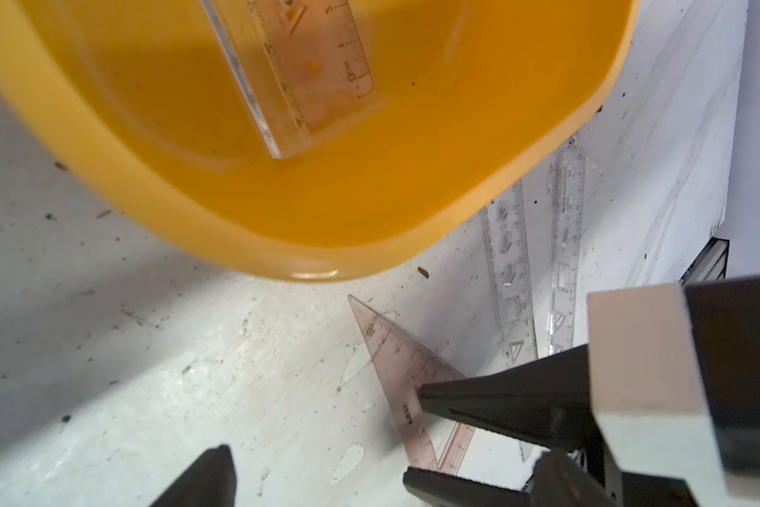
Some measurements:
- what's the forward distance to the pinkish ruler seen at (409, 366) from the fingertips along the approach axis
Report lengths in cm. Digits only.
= 8.1
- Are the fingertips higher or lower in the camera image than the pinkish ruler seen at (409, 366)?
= lower
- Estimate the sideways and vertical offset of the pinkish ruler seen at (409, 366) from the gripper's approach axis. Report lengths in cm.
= 0.9 right / 4.4 down
